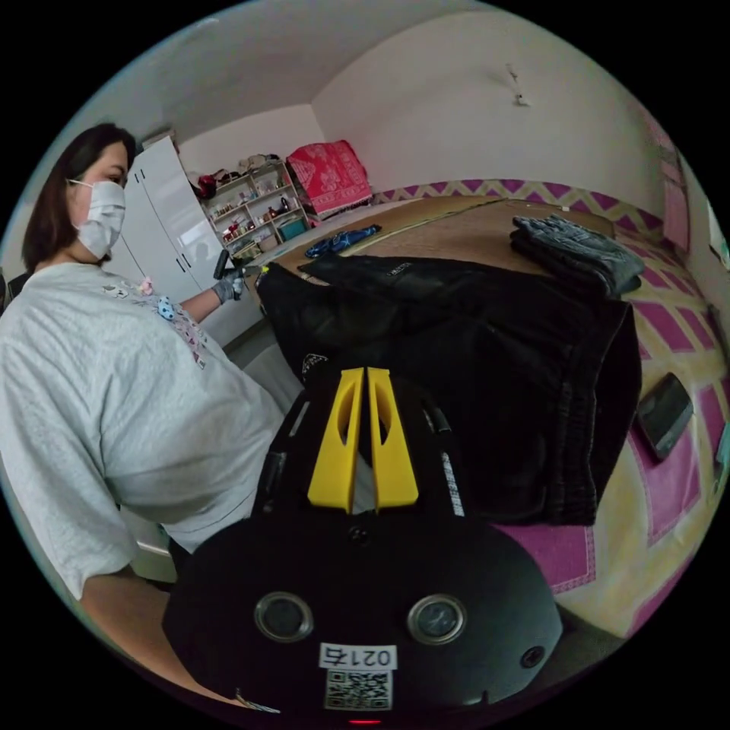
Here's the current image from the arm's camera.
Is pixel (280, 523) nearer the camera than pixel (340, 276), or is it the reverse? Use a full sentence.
Of pixel (280, 523) and pixel (340, 276), nearest the camera position is pixel (280, 523).
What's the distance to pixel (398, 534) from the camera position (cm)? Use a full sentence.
The camera is separated from pixel (398, 534) by 4.5 cm.
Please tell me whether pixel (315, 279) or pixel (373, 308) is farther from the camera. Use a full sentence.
Seen from the camera, of pixel (315, 279) and pixel (373, 308) the further one is pixel (315, 279).
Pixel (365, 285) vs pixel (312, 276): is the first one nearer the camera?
Yes.
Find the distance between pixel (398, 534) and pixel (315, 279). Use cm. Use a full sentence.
The distance separating pixel (398, 534) and pixel (315, 279) is roughly 95.6 cm.
